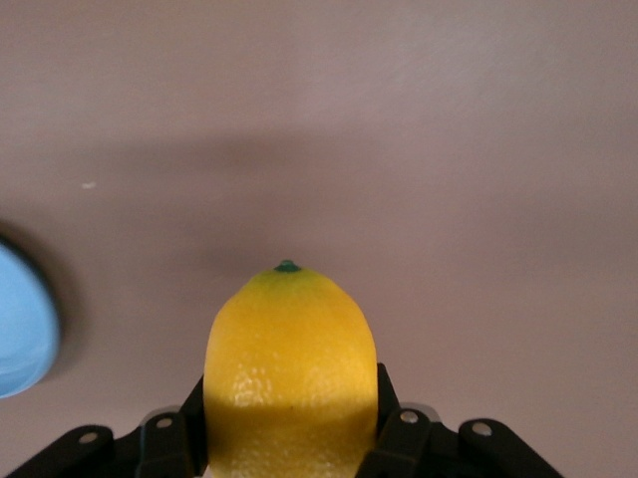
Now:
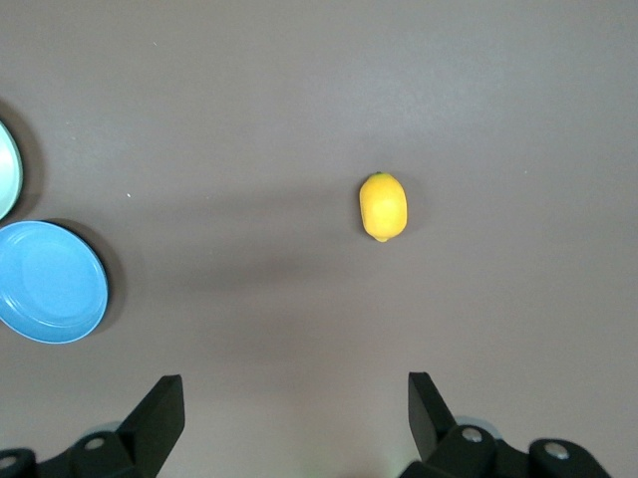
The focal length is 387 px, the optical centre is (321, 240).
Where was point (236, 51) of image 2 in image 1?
out of view
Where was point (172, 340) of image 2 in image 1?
[154, 391]
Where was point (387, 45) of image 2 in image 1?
out of view
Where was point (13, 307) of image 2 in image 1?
out of view
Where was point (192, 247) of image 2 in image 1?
[188, 268]
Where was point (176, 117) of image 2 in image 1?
[168, 60]
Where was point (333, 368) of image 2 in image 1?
hidden
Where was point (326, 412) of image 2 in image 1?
out of view
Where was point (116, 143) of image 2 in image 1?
[65, 99]
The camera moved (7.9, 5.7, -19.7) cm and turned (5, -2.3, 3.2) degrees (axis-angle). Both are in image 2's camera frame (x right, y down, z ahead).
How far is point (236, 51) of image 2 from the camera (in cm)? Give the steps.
Match in image 1: out of view, so can't triangulate
Estimated depth: about 50.4 cm
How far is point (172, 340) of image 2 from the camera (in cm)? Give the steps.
Match in image 1: (154, 391)
Lens distortion: small
Without the rotation = (154, 391) rotated by (-5, 2.3, -3.2) degrees = (176, 438)
Disparity in y = 438 - 340 = 98 px
Pixels from centre = 438 - 240 = 198 px
Depth = (focal length * move down - pixels from centre * move ahead) / disparity = (387 * 5.7 - 198 * (-19.7)) / 98 = (2205.9 - (-3900.6)) / 98 = 6106.5 / 98 = 62.3 cm
